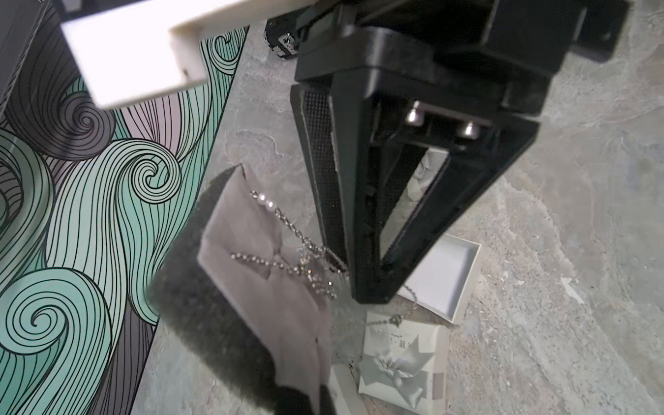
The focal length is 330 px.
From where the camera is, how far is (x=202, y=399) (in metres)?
0.49

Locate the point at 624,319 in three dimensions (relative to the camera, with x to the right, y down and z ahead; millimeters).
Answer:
(217, 79, 270)

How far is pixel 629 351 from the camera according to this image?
264 mm

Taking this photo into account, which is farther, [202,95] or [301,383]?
[202,95]

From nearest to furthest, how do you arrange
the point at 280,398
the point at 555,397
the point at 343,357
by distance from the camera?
the point at 280,398, the point at 555,397, the point at 343,357

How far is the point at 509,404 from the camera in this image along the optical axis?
29.1cm

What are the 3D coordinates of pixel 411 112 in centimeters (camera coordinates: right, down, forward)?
(2.1, -2.4, 9.3)

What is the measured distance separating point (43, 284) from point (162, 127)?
33.2 cm

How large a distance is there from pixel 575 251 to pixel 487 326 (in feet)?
0.31

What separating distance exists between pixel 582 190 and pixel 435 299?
0.16 m

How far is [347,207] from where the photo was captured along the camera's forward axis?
10.9 cm

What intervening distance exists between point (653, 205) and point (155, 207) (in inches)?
27.71

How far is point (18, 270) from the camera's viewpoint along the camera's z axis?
47.3 cm

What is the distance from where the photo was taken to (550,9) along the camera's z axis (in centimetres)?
8.6

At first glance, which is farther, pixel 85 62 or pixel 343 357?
pixel 343 357

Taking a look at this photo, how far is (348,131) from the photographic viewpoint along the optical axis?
99 mm

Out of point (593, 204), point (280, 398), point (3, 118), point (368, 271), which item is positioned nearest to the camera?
point (280, 398)

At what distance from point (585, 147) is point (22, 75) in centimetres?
72.7

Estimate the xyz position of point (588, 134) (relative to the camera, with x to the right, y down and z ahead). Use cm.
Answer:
(22.6, -6.0, 31.8)

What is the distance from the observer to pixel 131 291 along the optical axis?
2.000ft

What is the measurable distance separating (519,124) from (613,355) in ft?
0.84

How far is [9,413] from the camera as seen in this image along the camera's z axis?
47.2cm
